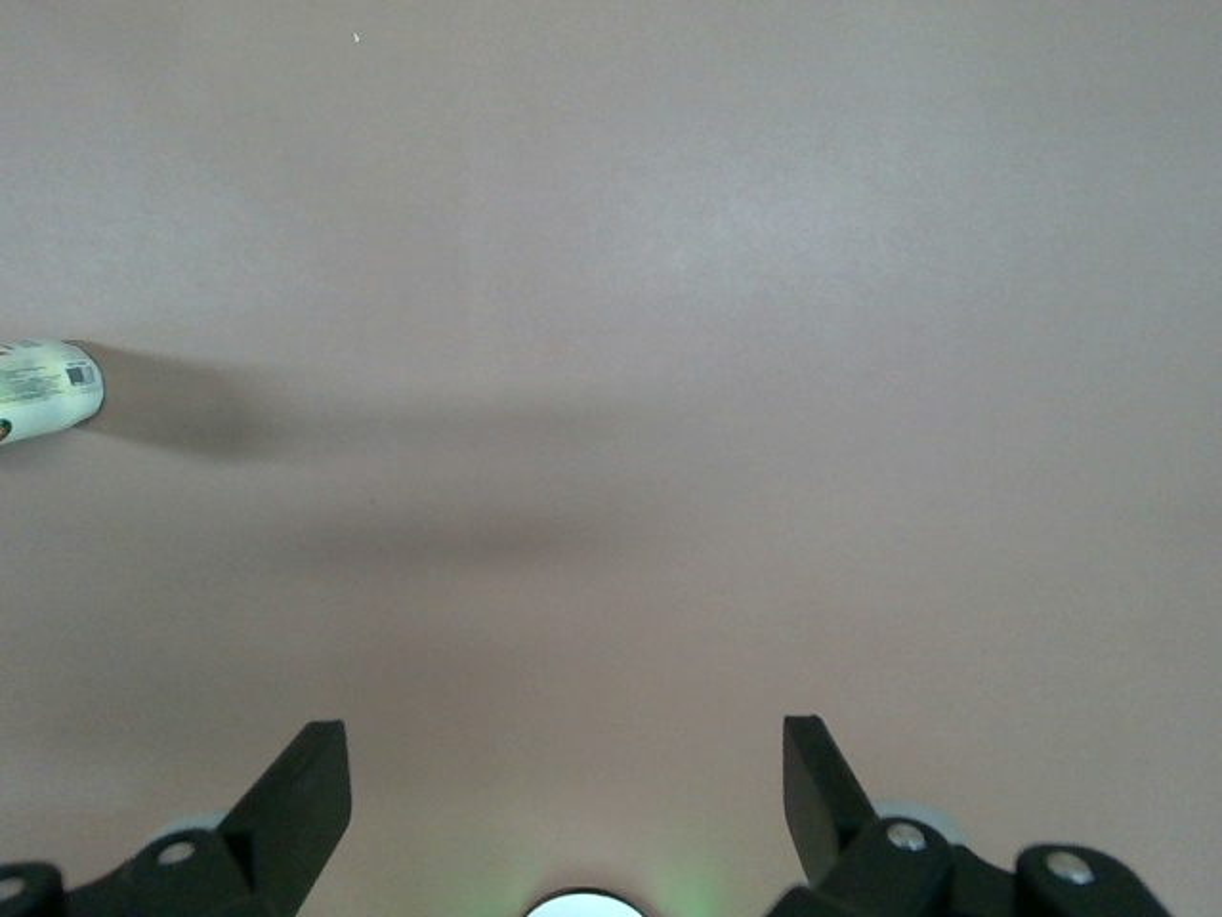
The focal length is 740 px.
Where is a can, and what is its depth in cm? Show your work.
Position in the image: (52, 390)
Opposite edges: (52, 341), (52, 432)
Size in the image = 432 - 341 = 91 px
True size: about 7.5 cm
Distance = focal length * true size / size in the image = 740 * 7.5 / 91 = 61.0 cm
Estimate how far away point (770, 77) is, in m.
0.557
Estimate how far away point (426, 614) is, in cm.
65.3
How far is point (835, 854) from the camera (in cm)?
11.8
